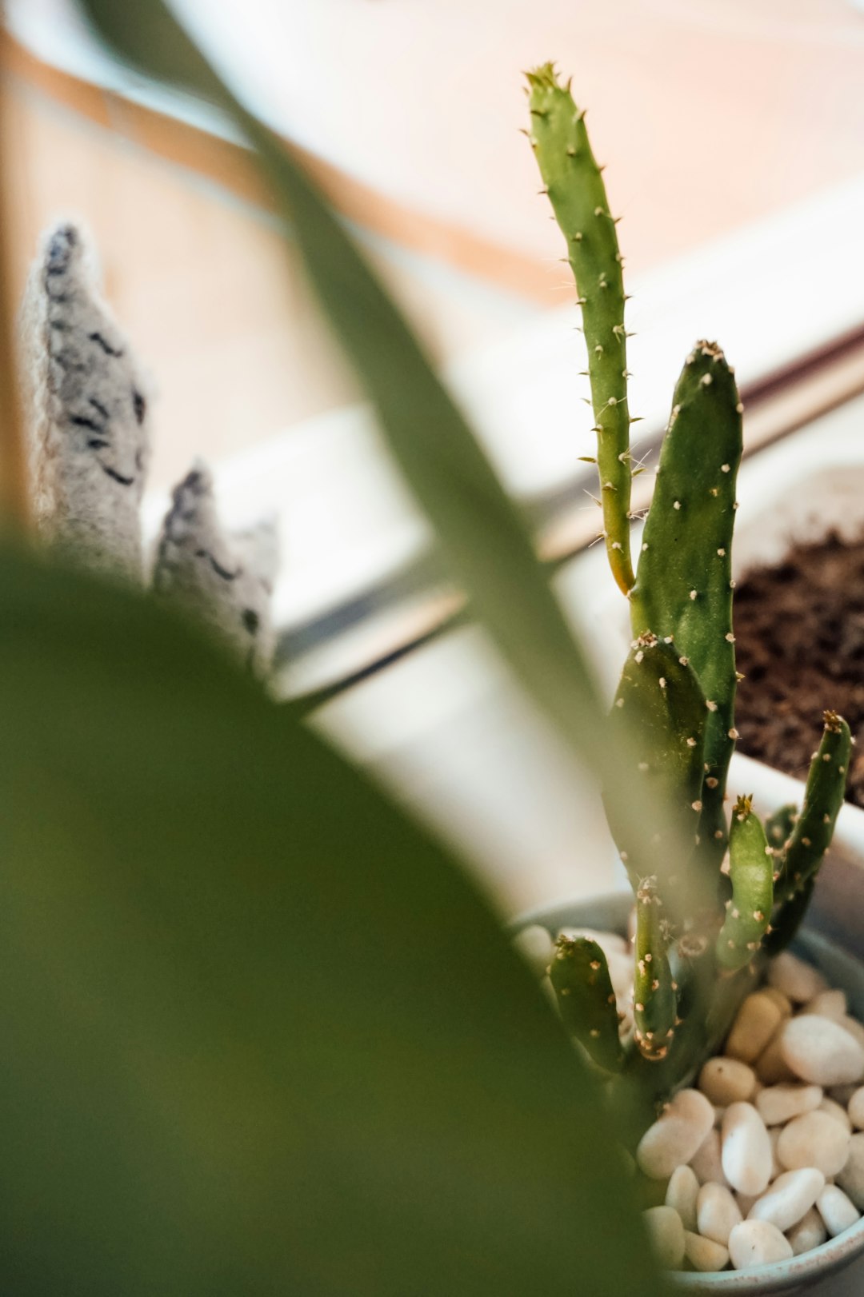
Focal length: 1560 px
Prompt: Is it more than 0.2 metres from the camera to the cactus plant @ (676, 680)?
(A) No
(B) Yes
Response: (B) Yes

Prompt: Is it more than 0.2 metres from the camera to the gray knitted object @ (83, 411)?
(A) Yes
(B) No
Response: (A) Yes

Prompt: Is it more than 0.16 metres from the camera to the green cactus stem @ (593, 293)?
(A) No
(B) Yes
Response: (B) Yes

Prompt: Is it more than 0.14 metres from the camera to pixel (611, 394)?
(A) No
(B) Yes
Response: (B) Yes

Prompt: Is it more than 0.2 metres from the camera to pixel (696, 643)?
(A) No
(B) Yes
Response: (B) Yes

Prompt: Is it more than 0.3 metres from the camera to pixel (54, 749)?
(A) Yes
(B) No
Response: (B) No

